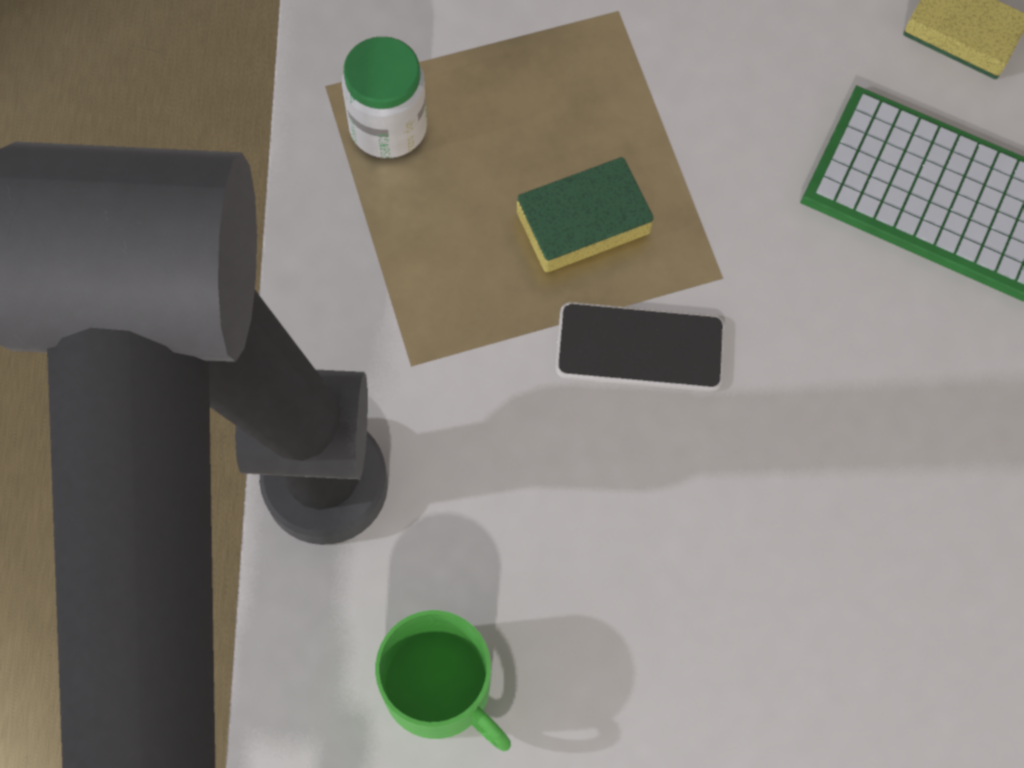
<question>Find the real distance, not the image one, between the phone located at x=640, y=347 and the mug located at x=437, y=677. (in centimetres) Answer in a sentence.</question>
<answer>A string stretched from the phone located at x=640, y=347 to the mug located at x=437, y=677 would measure 33 centimetres.</answer>
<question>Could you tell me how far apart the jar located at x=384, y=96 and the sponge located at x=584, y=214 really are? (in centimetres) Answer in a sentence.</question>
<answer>The distance separating the jar located at x=384, y=96 and the sponge located at x=584, y=214 is roughly 20 centimetres.</answer>
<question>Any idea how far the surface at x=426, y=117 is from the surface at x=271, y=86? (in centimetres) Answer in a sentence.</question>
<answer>The surface at x=426, y=117 and the surface at x=271, y=86 are 93 centimetres apart.</answer>
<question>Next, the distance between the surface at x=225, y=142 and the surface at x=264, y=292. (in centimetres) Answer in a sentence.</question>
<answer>From the surface at x=225, y=142 to the surface at x=264, y=292 it is 94 centimetres.</answer>
